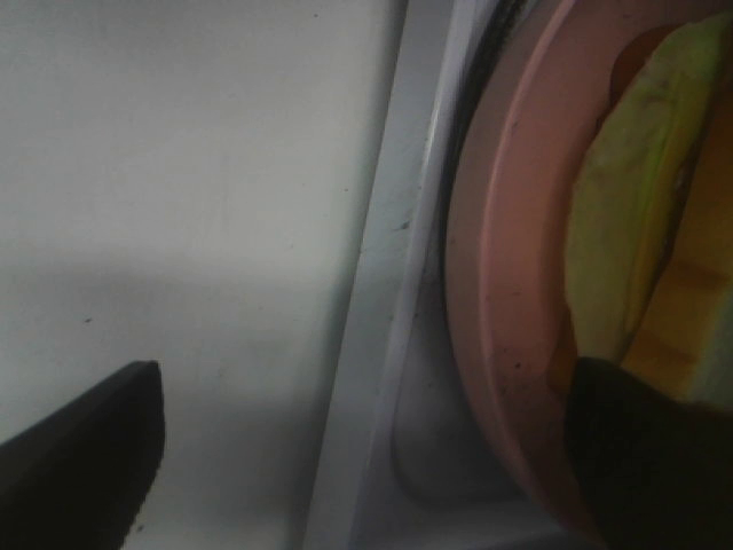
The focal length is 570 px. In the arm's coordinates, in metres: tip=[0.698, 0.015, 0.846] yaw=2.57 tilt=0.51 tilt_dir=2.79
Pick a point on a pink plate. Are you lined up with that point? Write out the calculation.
Pink plate: pixel (543, 103)
Going straight down, the gripper lands at: (229, 278)
Offset right in the picture ≈ 0.096 m
Offset up in the picture ≈ 0.061 m
Picture right, in the arm's axes = (cos(yaw), sin(yaw)) = (cos(2.57), sin(2.57)) = (-0.841, 0.541)
Picture up, in the arm's axes = (-sin(yaw), cos(yaw)) = (-0.541, -0.841)
Move = offset right × picture right + offset up × picture up = 0.096 × (-0.841, 0.541) + 0.061 × (-0.541, -0.841) = (-0.114, 0.001) m
Goal = tip + move = (0.698, 0.015) + (-0.114, 0.001) = (0.584, 0.016) m
Length of the move = √((-0.114)² + 0.001²) = 0.114 m
Lined up (within 0.02 m)? 0.114 ≥ 0.02, so no
